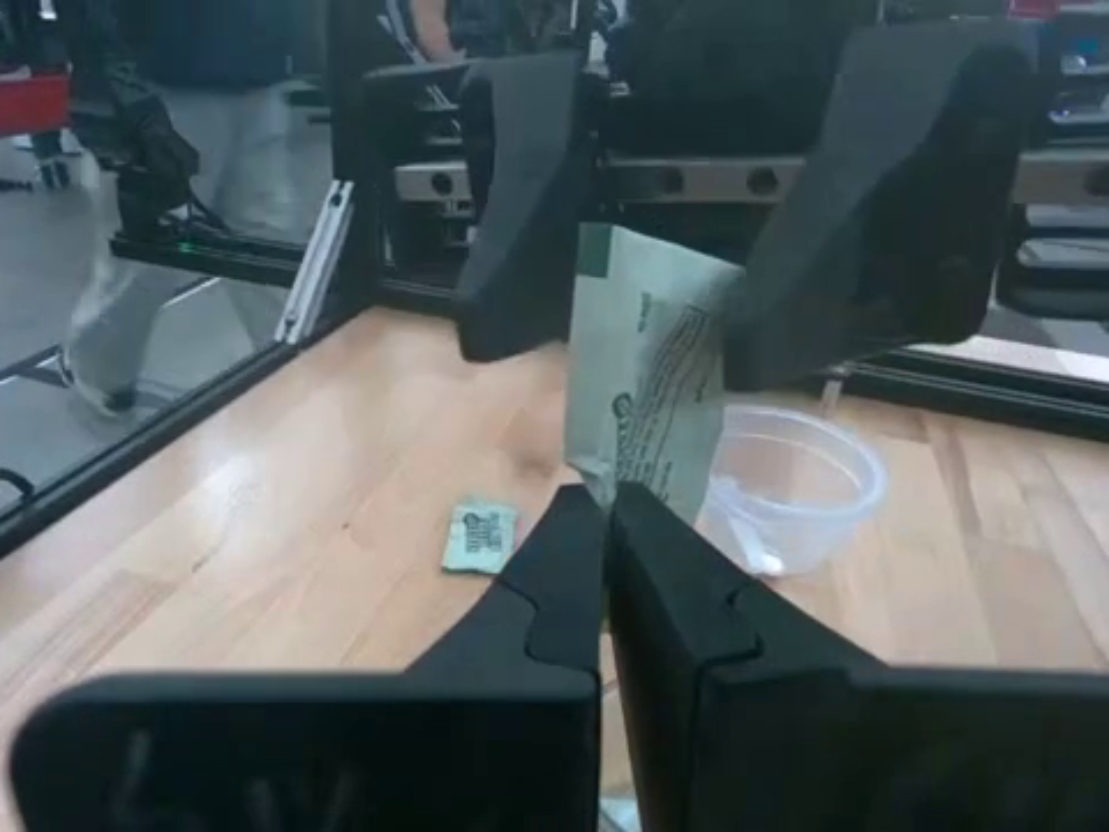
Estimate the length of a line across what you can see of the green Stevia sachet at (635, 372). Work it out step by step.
True size ≈ 2.0 cm
Opposite edges: (570, 365), (722, 383)
Size in the image = √((722 - 570)² + (383 - 365)²) = 153 px
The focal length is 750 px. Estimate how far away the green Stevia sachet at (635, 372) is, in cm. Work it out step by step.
Distance = focal length · true size / size in the image = 750 · 2.0 / 153 = 9.8 cm
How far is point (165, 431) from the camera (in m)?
0.454
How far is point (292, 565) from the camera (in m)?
0.364
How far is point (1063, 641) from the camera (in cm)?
35.5
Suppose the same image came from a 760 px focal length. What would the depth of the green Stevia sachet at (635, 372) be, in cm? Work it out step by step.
Distance = focal length · true size / size in the image = 760 · 2.0 / 153 = 9.9 cm
